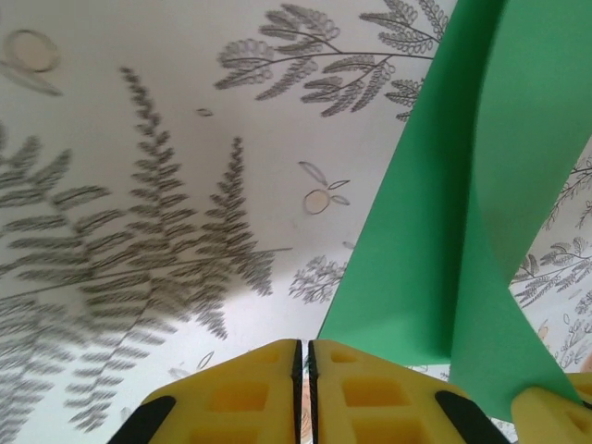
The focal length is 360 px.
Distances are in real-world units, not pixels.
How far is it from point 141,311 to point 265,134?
0.058m

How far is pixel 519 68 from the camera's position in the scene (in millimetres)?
121

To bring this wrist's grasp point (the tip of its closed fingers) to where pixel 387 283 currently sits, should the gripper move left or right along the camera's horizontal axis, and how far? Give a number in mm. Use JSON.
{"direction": "right", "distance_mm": 31}

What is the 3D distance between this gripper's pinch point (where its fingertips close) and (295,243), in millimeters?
33

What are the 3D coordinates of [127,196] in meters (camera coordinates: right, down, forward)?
(-0.041, -0.006, 0.085)

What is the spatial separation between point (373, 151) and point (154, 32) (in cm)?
6.6

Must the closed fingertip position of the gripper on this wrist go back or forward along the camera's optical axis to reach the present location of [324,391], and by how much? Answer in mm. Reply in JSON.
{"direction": "back", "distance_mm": 29}

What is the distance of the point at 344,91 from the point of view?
9.8 centimetres

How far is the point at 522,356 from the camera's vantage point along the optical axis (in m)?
0.109

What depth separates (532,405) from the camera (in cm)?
10.7

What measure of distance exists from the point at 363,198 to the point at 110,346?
85 mm

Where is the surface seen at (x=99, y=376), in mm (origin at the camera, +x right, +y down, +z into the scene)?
(-56, 43, 99)

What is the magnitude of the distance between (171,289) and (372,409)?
6.3 cm

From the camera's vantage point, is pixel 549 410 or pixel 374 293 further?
pixel 374 293

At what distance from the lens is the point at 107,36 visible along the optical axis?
2.82 inches

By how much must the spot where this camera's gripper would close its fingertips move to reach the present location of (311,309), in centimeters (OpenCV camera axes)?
(0.2, -0.5, 3.0)

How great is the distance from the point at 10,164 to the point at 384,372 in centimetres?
8.7

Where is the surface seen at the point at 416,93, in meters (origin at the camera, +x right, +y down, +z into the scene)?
(0.036, -0.039, 0.108)

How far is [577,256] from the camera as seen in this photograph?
7.57 inches

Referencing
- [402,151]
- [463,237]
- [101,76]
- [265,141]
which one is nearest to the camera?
[101,76]

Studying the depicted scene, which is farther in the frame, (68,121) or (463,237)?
(463,237)

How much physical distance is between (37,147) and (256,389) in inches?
2.63

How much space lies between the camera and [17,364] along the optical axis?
89 mm

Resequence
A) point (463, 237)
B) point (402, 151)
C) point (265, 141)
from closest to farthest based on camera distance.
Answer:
point (265, 141), point (402, 151), point (463, 237)

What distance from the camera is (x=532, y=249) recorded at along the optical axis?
0.170m

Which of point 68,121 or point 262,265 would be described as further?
point 262,265

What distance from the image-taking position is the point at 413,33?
0.100 m
